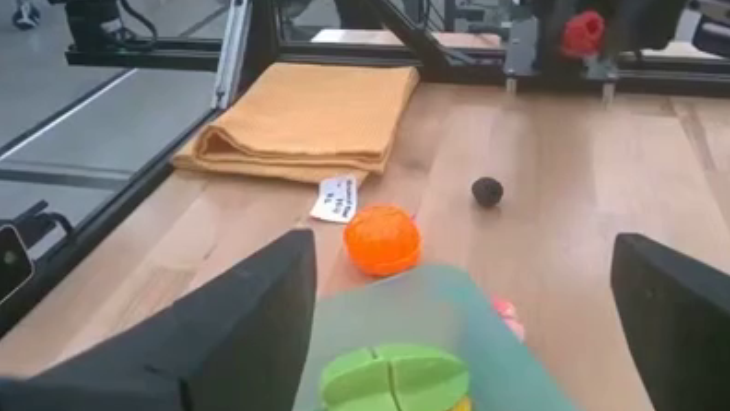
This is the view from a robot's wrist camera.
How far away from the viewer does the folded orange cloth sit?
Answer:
It's roughly 0.571 m from the lens.
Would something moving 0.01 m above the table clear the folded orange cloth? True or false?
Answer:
false
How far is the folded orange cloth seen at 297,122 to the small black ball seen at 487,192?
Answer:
Approximately 0.205 m.
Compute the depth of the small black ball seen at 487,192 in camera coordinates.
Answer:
It's 0.473 m away.
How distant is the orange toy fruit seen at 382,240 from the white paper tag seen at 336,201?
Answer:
The distance is about 0.094 m.
